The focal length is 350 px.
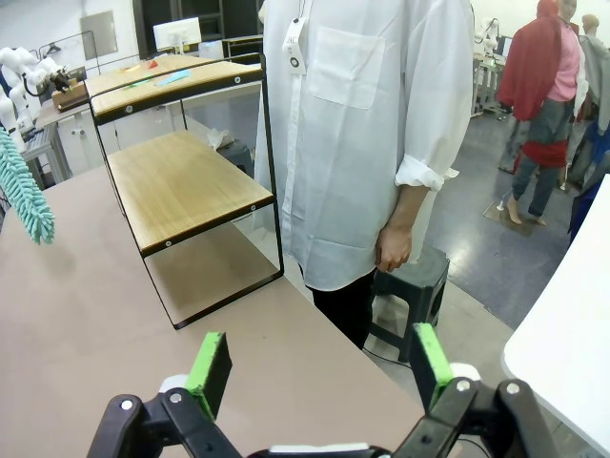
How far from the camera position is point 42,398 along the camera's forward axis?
1.236 ft

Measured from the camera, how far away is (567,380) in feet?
1.252

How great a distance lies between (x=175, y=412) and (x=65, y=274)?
2.268ft

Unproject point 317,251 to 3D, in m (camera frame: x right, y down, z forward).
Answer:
(0.025, 0.033, 0.748)

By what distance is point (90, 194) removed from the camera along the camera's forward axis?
85.8 centimetres

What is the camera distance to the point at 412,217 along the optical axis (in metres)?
0.625

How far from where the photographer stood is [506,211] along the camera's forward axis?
2176mm

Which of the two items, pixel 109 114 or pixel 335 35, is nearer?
pixel 109 114

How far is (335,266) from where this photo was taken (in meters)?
0.745

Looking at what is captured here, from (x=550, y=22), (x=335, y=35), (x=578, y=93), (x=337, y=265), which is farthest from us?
(x=578, y=93)

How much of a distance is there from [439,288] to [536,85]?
137.9 centimetres

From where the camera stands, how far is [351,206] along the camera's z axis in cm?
65.4

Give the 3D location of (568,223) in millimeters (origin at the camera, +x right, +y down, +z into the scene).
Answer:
(1949, -93, 2034)

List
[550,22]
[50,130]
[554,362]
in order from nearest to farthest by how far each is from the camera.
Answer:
[554,362], [550,22], [50,130]

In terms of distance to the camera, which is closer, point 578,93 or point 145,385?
point 145,385

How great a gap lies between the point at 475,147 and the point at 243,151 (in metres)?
2.280

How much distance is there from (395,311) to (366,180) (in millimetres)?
975

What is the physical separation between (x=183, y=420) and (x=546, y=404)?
0.503 metres

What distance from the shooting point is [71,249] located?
662mm

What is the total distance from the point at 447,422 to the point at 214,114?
4.523 meters

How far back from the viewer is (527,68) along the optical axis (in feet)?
5.017

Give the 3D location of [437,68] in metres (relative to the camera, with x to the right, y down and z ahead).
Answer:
(0.203, -0.259, 0.461)

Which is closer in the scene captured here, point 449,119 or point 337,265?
point 449,119
